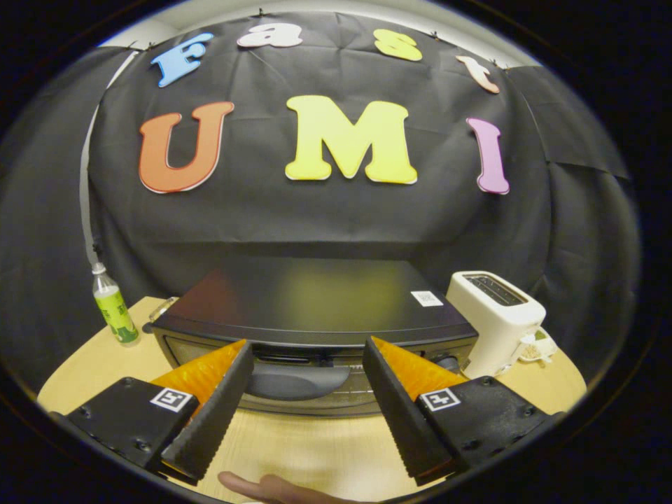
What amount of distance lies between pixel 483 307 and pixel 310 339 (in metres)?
0.283

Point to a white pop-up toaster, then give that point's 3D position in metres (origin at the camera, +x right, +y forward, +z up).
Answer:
[496,318], at (0.239, 0.260, -0.106)

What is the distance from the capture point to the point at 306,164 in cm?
53.9

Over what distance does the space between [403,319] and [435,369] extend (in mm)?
114

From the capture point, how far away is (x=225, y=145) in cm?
50.2

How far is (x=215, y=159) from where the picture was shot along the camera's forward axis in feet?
1.654

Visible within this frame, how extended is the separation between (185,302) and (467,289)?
1.400ft

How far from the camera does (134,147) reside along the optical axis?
0.435 metres

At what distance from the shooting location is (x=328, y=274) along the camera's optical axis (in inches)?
12.52

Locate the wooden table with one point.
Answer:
(304, 448)

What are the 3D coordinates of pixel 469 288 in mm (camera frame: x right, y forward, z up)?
(236, 349, -68)

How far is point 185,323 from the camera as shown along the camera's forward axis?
17.4 centimetres

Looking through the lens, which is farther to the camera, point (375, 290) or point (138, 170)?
point (138, 170)

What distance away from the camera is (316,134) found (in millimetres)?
533

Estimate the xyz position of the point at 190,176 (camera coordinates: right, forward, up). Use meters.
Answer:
(-0.384, 0.500, 0.242)

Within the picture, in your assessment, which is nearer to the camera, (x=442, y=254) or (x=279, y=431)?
(x=279, y=431)

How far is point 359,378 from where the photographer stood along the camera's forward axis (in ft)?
0.600

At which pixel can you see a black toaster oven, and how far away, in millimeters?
(311, 301), 240 millimeters

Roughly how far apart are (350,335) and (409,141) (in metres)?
0.613

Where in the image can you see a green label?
(113,308)

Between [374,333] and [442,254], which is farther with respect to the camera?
[442,254]
